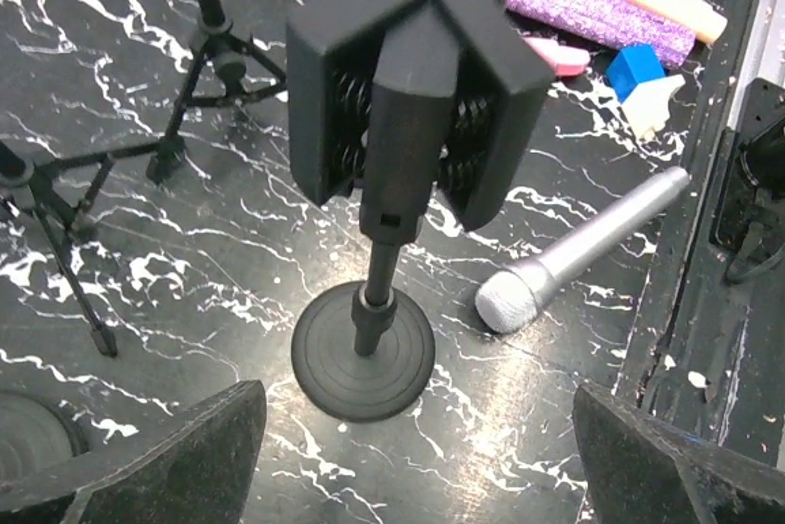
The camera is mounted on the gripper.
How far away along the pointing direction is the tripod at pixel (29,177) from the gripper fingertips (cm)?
Approximately 19.6 centimeters.
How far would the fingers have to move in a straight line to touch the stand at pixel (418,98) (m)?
Approximately 0.079 meters.
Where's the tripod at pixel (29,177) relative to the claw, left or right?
Left.
